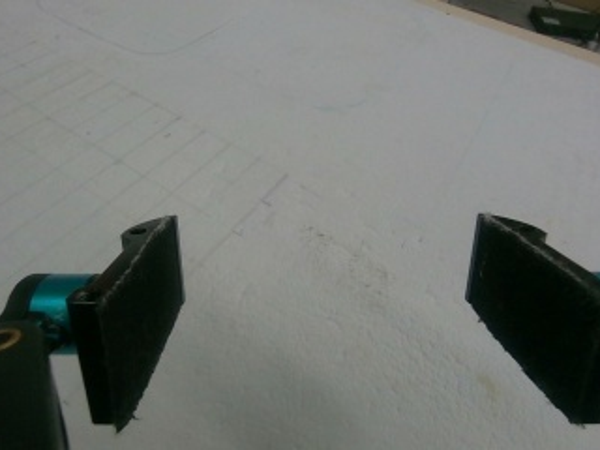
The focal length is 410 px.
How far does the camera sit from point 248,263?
184 mm

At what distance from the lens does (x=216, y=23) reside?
1.045 feet

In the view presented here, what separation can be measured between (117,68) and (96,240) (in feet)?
0.472

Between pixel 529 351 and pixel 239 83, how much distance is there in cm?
23.8

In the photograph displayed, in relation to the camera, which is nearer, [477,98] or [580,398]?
[580,398]

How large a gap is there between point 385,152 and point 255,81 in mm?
102

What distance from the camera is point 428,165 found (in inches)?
9.39

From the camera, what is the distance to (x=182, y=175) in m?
0.213

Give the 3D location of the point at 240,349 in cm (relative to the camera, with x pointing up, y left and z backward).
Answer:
(-4.9, 2.3, -15.9)

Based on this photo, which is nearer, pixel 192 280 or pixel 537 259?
pixel 537 259

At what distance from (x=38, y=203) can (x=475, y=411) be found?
211 mm

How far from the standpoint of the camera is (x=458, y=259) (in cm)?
19.8

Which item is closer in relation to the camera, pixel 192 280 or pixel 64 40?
pixel 192 280

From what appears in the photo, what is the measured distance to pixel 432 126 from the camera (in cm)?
26.2

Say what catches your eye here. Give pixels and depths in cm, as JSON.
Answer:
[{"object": "gridded white mat", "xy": [336, 122], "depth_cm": 25.4}]

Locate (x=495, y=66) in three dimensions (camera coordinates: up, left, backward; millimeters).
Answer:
(122, -151, -319)

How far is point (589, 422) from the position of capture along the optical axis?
0.072 meters

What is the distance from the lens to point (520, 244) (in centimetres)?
8.5
